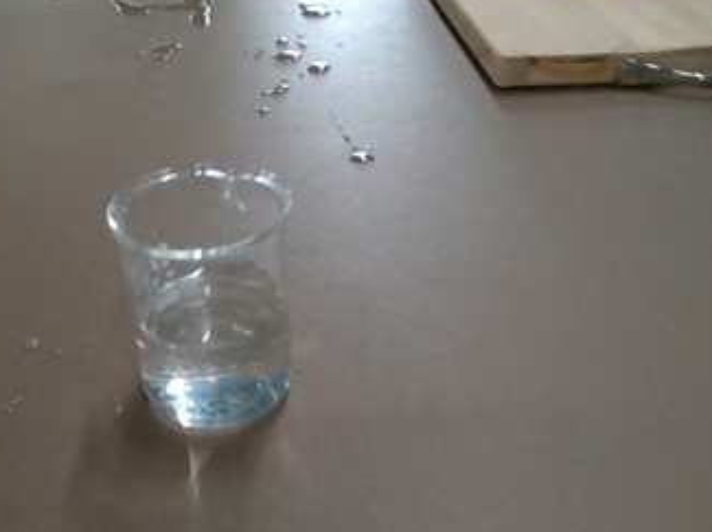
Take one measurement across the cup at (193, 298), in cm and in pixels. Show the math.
Actual size ~ 4.4 cm
Edge pixels: (130, 298), (283, 298)
Size in the image = 283 - 130 = 153 px
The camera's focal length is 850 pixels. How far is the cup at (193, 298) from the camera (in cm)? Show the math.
Distance from the camera = focal length * actual size / size in the image = 850 * 4.4 / 153 = 24.4 cm
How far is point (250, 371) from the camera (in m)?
0.240
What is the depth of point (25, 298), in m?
0.298
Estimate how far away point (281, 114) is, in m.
0.425
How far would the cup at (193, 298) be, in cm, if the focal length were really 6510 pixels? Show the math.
Distance from the camera = focal length * actual size / size in the image = 6510 * 4.4 / 153 = 187.2 cm
